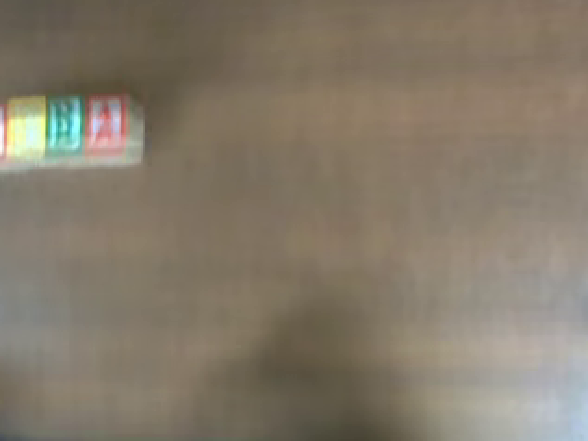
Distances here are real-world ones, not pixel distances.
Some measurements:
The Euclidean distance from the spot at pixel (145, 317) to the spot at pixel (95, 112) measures 0.145 m.
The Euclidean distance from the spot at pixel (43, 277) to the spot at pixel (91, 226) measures 0.051 m.
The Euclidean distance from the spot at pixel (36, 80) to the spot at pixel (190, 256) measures 0.188 m.
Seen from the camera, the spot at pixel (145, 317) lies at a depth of 0.411 m.
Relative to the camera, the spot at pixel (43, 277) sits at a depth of 0.428 m.
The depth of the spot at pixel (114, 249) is 0.422 m.
